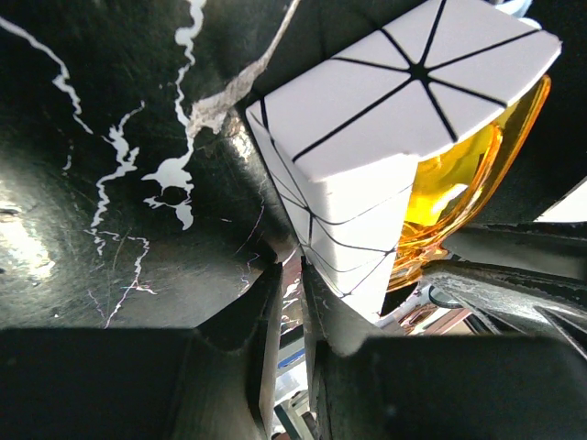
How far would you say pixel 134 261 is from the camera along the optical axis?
0.307ft

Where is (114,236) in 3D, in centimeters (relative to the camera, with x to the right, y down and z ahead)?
(-4.2, 0.3, 8.2)

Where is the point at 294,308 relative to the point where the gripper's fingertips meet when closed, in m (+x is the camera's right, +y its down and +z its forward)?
(0.002, 0.034, 0.073)

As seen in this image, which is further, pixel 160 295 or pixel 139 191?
pixel 160 295

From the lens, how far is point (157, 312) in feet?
0.405

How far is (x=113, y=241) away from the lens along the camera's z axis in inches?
3.26

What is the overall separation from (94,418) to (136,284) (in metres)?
0.079

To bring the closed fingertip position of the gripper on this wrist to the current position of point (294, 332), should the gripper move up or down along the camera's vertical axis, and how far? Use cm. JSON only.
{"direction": "down", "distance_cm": 6.7}

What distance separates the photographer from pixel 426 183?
0.106m

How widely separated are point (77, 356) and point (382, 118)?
58 mm

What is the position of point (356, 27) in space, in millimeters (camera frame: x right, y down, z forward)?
(13, -40, 72)

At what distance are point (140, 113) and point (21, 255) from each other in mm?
39

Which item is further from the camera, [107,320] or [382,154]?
[107,320]

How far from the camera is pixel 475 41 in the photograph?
0.069 m

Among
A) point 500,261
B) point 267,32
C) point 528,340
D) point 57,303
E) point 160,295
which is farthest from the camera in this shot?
point 500,261

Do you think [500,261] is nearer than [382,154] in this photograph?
No

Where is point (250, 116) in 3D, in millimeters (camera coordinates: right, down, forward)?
(-9, -22, 72)

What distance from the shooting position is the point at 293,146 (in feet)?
0.215

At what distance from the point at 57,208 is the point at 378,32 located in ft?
0.237

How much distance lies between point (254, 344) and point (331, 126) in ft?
0.168

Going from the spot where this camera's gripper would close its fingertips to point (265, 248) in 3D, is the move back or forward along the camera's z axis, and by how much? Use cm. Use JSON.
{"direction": "back", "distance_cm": 1.8}

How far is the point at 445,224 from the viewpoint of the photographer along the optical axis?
0.130m

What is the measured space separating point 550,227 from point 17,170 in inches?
5.80

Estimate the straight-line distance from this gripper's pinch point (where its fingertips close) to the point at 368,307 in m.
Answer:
0.037

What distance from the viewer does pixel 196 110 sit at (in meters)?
0.067

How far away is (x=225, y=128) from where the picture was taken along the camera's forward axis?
7.4 cm

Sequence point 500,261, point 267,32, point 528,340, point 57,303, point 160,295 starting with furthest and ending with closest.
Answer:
point 500,261
point 160,295
point 57,303
point 267,32
point 528,340
